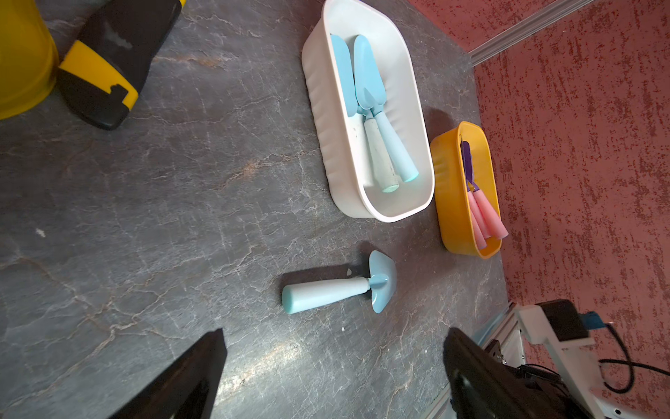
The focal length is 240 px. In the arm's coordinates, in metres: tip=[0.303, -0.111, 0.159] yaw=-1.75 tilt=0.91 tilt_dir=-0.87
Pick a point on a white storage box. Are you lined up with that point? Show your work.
White storage box: pixel (327, 119)
Spot straight below the gripper: (225, 294)
Error right in the image ≈ 0.087 m
Error up in the image ≈ 0.172 m
Image right, in the arm's axes = (cos(yaw), sin(yaw)) = (cos(-1.75), sin(-1.75)) = (-0.178, -0.984)
Image up, in the arm's axes = (-sin(yaw), cos(yaw)) = (0.984, -0.178)
Move = error right * image right + error up * image up = 0.087 * (-0.178, -0.984) + 0.172 * (0.984, -0.178) = (0.154, -0.116) m
Target = tip + move = (0.303, -0.111) + (0.154, -0.116) = (0.457, -0.227) m
Length of the move = sqrt(0.154^2 + (-0.116)^2) = 0.193 m
Lined up (within 0.02 m)? 0.193 >= 0.02, so no
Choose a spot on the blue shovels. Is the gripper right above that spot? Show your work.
Blue shovels: pixel (365, 76)
Spot straight below the gripper: (225, 294)
Error right in the image ≈ 0.160 m
Error up in the image ≈ 0.263 m
Image right, in the arm's axes = (cos(yaw), sin(yaw)) = (cos(-1.75), sin(-1.75)) = (-0.178, -0.984)
Image up, in the arm's axes = (-sin(yaw), cos(yaw)) = (0.984, -0.178)
Move = error right * image right + error up * image up = 0.160 * (-0.178, -0.984) + 0.263 * (0.984, -0.178) = (0.230, -0.204) m
Target = tip + move = (0.303, -0.111) + (0.230, -0.204) = (0.533, -0.315) m
Length of the move = sqrt(0.230^2 + (-0.204)^2) = 0.307 m
Lined up (within 0.02 m)? 0.307 >= 0.02, so no
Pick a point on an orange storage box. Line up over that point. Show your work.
Orange storage box: pixel (449, 202)
Spot straight below the gripper: (225, 294)
Error right in the image ≈ 0.376 m
Error up in the image ≈ 0.119 m
Image right, in the arm's axes = (cos(yaw), sin(yaw)) = (cos(-1.75), sin(-1.75)) = (-0.178, -0.984)
Image up, in the arm's axes = (-sin(yaw), cos(yaw)) = (0.984, -0.178)
Move = error right * image right + error up * image up = 0.376 * (-0.178, -0.984) + 0.119 * (0.984, -0.178) = (0.050, -0.391) m
Target = tip + move = (0.303, -0.111) + (0.050, -0.391) = (0.353, -0.502) m
Length of the move = sqrt(0.050^2 + (-0.391)^2) = 0.394 m
Lined up already (within 0.02 m)? 0.394 >= 0.02, so no
